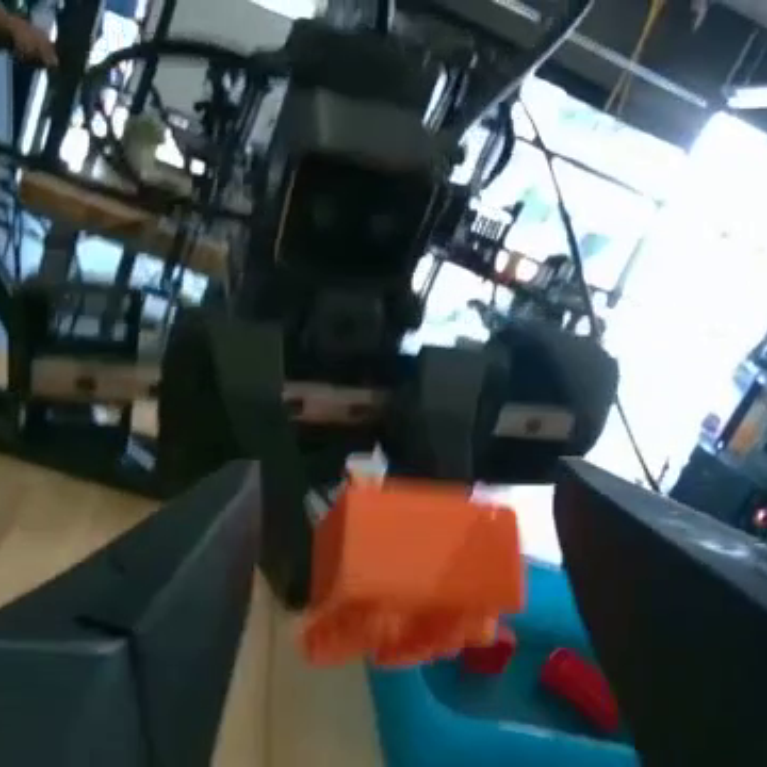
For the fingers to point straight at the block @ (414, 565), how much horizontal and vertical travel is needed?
0.1 centimeters to the left; 1.2 centimeters down

